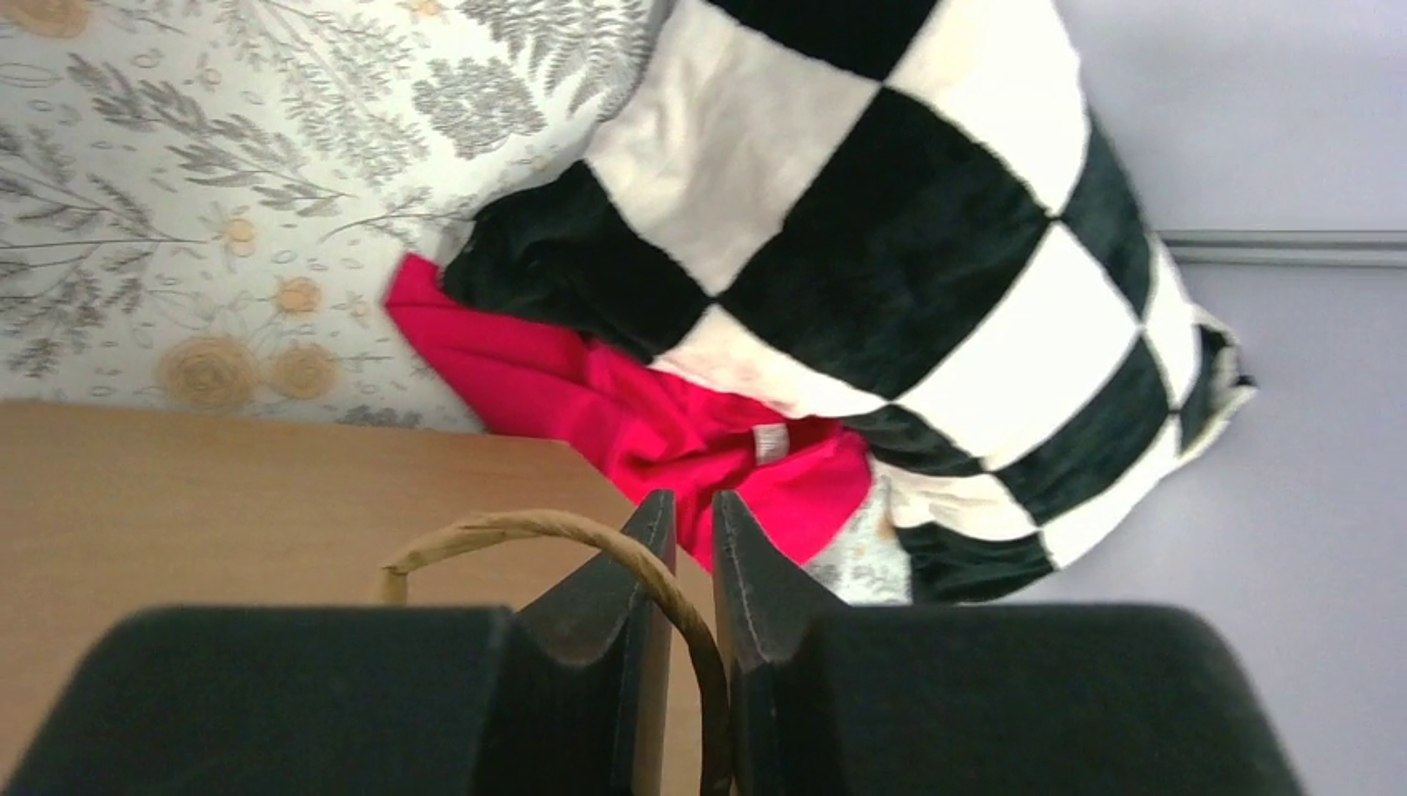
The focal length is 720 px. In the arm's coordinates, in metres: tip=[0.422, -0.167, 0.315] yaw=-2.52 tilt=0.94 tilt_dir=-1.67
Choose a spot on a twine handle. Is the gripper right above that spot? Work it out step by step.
Twine handle: at (642, 563)
Where the gripper would land: (314, 345)
Gap right in the image ~ -0.038 m (measured parallel to the ground, though from here the point appears right of the landing spot)
Gap up in the image ~ 0.007 m (measured parallel to the ground, though from here the point appears below the landing spot)
Image right, in the arm's axes = (cos(yaw), sin(yaw)) = (cos(-2.52), sin(-2.52)) = (-0.813, -0.582)
Image up, in the arm's axes = (-sin(yaw), cos(yaw)) = (0.582, -0.813)
Move = gap right * image right + gap up * image up = -0.038 * (-0.813, -0.582) + 0.007 * (0.582, -0.813) = (0.035, 0.016) m
New position = tip + move = (0.422, -0.167) + (0.035, 0.016) = (0.457, -0.151) m
Distance to move = sqrt(0.035**2 + 0.016**2) = 0.038 m
Lined up (within 0.02 m)? 0.038 >= 0.02, so no
